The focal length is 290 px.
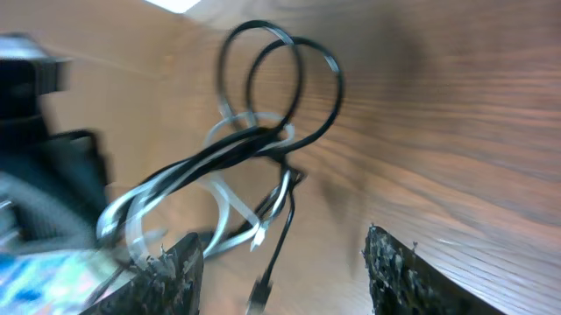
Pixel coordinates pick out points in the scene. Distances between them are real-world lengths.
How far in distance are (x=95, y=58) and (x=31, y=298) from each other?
762 mm

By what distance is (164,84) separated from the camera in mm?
944

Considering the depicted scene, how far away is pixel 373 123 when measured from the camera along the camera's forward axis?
26.9cm

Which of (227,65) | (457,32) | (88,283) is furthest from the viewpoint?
(88,283)

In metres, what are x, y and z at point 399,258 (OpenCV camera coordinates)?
(0.034, 0.029, 0.079)

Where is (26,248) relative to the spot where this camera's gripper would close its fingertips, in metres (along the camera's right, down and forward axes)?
(-0.147, 0.020, 0.070)

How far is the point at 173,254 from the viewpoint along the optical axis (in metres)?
0.081

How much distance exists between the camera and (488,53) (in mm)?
200

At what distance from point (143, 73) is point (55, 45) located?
227 mm

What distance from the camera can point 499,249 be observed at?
181 mm

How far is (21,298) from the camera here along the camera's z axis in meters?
0.854

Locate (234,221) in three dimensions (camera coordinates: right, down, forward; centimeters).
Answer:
(-6.9, 10.5, 45.5)

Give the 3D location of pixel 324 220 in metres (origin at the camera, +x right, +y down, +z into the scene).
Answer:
(0.050, 0.069, 0.303)

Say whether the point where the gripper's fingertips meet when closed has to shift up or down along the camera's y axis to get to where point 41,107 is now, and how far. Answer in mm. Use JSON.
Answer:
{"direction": "up", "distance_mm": 66}

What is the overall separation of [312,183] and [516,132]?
0.621ft

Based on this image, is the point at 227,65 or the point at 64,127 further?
the point at 64,127

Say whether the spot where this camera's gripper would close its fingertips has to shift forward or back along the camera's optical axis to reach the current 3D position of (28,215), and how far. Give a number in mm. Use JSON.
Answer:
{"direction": "forward", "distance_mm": 60}

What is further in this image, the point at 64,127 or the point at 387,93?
the point at 64,127

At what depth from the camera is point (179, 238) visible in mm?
642

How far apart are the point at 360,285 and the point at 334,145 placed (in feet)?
0.455

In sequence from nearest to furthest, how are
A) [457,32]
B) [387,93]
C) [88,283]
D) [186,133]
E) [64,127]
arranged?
[457,32]
[387,93]
[186,133]
[64,127]
[88,283]

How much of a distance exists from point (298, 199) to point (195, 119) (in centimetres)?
40.6

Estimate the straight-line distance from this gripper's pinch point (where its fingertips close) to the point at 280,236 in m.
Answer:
0.271

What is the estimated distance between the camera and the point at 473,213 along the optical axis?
0.637 feet

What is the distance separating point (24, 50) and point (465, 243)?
0.303 metres

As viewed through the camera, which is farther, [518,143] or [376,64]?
[376,64]

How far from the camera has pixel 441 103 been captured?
0.729 feet
